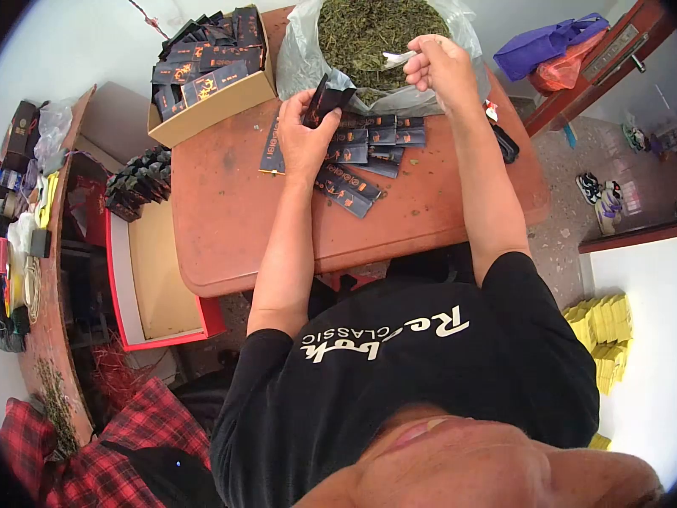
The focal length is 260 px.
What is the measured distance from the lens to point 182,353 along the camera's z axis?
1099 mm

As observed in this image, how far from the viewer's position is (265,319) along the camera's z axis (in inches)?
14.16

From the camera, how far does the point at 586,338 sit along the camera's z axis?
2.881 feet

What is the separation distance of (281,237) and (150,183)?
1.677ft

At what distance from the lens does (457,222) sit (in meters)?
0.41

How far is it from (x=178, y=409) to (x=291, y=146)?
2.251ft

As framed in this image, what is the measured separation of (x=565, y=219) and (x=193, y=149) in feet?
6.23

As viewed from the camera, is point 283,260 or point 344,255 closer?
point 283,260

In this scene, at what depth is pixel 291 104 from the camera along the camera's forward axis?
317 millimetres

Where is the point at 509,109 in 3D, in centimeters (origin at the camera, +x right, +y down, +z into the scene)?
(37.9, -32.4, 42.0)

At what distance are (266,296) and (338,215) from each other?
0.17m

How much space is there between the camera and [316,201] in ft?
1.39

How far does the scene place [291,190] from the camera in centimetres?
34.9

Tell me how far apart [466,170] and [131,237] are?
0.92 m

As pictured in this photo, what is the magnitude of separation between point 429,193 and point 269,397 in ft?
1.24

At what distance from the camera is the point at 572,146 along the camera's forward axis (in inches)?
49.32

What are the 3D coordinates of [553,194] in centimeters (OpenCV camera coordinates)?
(135.3, -37.6, 119.1)

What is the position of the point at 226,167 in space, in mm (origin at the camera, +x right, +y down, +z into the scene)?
(-213, -161, 439)

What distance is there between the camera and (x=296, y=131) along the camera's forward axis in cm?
32.0
